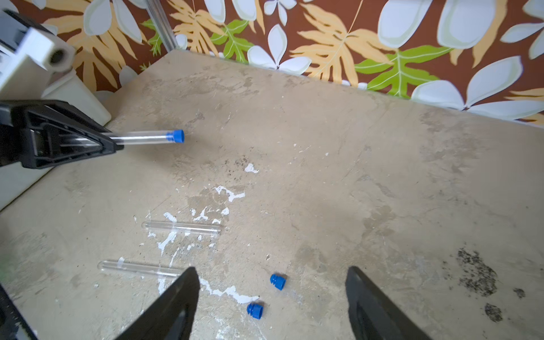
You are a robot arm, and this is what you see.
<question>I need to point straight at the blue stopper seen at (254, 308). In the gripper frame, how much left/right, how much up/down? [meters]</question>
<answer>0.025 meters to the left / 0.188 meters down</answer>
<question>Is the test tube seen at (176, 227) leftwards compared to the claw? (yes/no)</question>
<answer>Yes</answer>
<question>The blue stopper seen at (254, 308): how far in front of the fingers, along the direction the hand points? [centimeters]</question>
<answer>About 9.1 centimeters</answer>
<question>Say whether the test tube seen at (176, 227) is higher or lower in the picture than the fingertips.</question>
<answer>Higher</answer>
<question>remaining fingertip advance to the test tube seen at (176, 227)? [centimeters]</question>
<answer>About 20.1 centimeters</answer>
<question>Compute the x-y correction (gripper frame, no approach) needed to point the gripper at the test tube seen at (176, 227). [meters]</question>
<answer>0.173 meters to the left / 0.153 meters down</answer>
